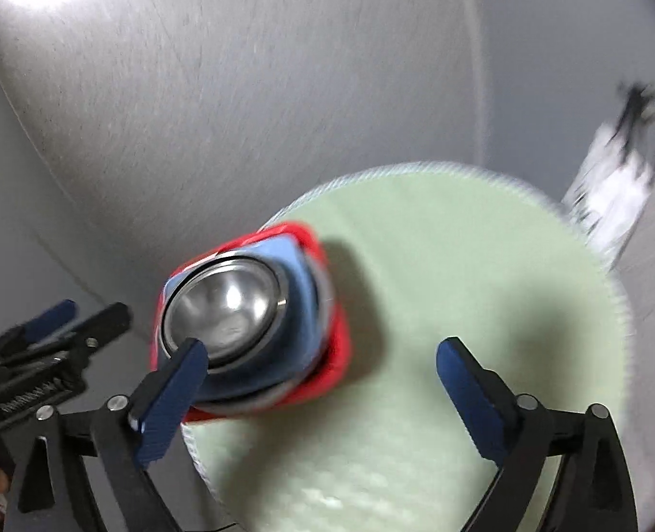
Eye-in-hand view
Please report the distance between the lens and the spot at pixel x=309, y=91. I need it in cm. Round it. 96 cm.
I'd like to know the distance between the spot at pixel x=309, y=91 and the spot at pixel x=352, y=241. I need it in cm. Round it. 82 cm.
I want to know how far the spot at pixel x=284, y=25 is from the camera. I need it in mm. 753 mm.
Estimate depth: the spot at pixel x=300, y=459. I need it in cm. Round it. 26 cm.
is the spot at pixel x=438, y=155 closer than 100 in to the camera Yes.
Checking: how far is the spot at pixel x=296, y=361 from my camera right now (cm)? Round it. 25 cm.
